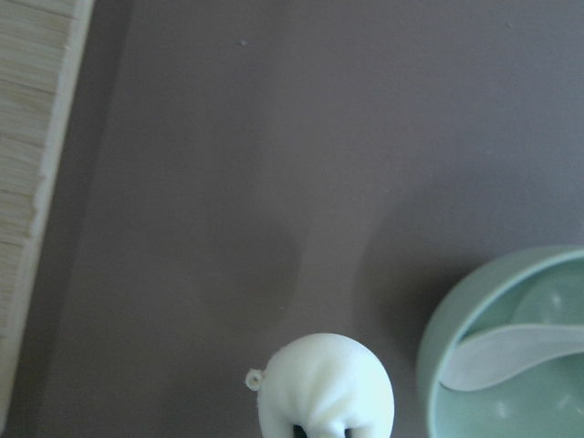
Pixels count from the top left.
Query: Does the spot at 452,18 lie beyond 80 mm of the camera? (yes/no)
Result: yes
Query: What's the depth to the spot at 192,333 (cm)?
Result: 21.3 cm
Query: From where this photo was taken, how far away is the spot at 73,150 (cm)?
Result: 18.4 cm
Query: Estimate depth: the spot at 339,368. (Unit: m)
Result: 0.132 m
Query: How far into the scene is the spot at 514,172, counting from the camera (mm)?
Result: 220 mm
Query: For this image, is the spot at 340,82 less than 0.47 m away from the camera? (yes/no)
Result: yes
